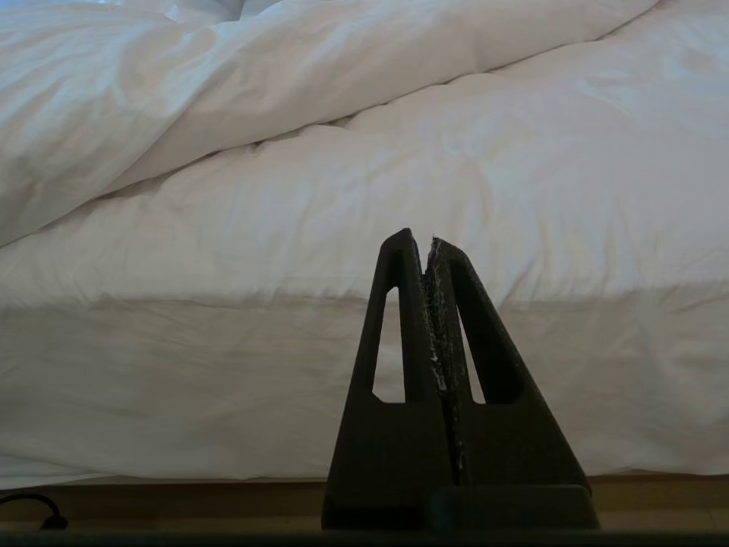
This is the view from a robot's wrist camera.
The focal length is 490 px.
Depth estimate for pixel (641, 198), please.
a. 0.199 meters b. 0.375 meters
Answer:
b. 0.375 meters
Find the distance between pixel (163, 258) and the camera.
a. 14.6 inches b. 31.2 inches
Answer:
a. 14.6 inches
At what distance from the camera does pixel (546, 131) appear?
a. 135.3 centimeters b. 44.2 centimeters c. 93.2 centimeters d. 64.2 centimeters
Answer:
b. 44.2 centimeters
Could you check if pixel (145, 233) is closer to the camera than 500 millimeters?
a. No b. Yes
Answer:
b. Yes
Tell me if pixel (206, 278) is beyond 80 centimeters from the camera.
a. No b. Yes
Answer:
a. No
